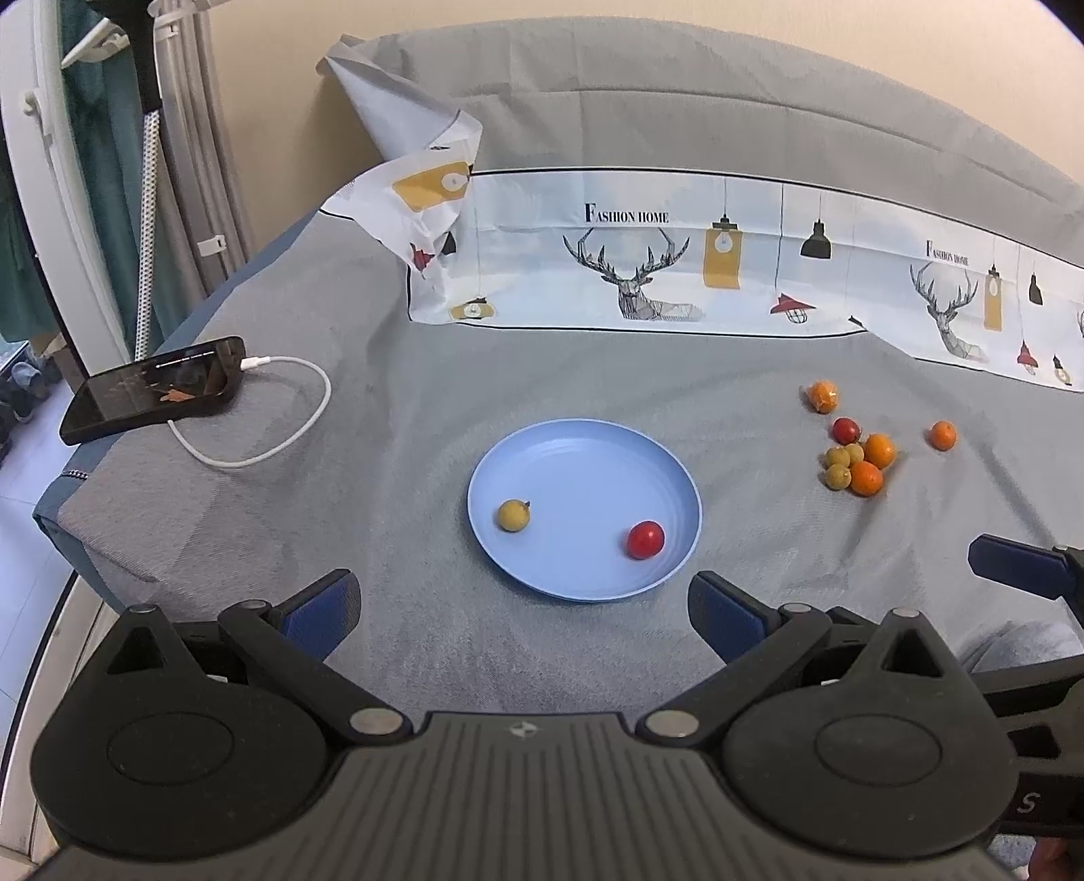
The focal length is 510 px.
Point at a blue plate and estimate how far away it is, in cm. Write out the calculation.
Location: (593, 478)
Endpoints: (468, 510), (701, 510)
Span in pixels = 701 - 468 = 233 px
Actual span: about 19.7 cm
Depth = focal length * actual span / span in pixels = 510 * 19.7 / 233 = 43.1 cm
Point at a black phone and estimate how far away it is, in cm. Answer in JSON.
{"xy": [194, 380], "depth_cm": 29.9}
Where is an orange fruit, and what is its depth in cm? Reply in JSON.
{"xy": [867, 478], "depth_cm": 43.3}
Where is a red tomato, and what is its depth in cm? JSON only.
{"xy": [645, 539], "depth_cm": 38.9}
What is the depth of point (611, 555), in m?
0.401
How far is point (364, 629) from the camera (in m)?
0.355
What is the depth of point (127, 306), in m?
0.712
